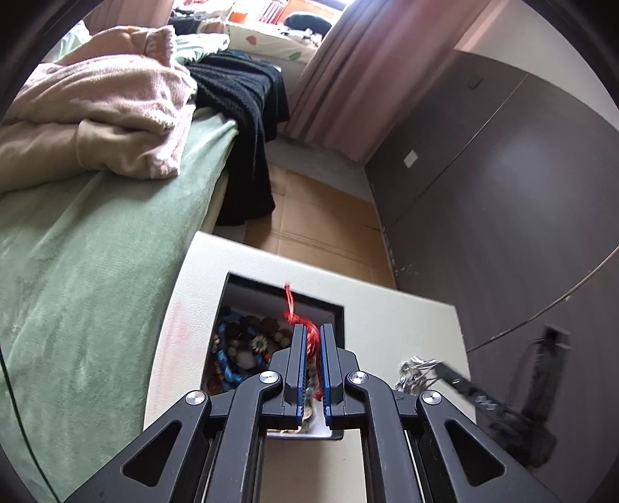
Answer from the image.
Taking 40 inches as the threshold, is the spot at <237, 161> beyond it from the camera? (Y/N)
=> N
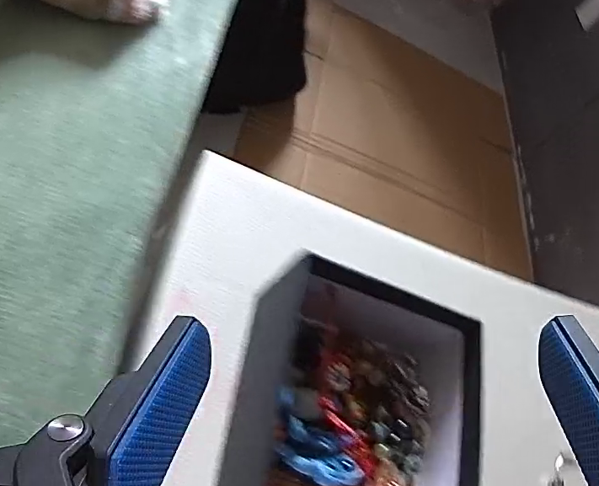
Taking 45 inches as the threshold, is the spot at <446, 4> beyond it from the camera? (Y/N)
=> Y
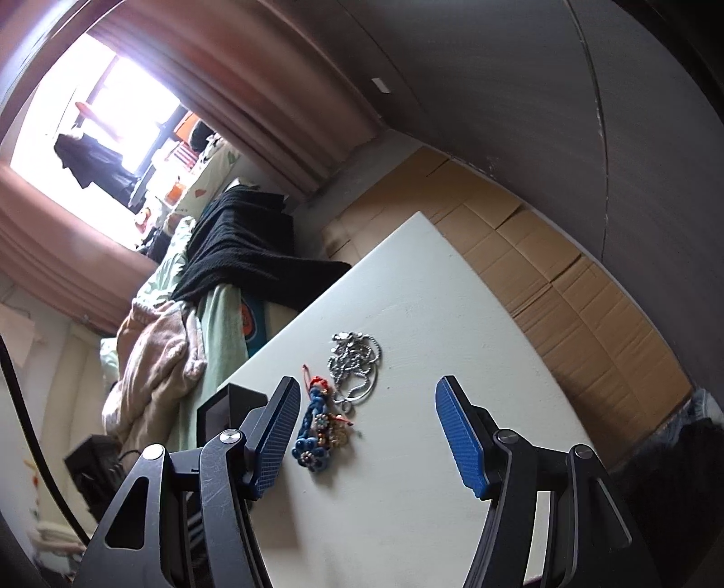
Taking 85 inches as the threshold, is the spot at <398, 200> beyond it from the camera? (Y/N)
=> N
